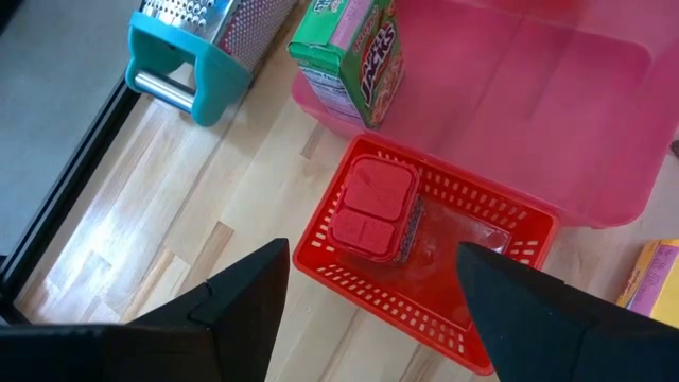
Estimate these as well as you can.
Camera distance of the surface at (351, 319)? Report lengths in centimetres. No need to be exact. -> Around 29 centimetres
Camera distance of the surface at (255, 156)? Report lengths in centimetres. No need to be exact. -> Around 35 centimetres
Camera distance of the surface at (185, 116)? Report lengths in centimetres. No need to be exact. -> Around 39 centimetres
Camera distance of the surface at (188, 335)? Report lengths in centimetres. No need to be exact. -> Around 5 centimetres
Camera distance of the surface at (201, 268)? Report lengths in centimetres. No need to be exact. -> Around 34 centimetres
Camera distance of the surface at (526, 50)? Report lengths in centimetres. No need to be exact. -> Around 30 centimetres
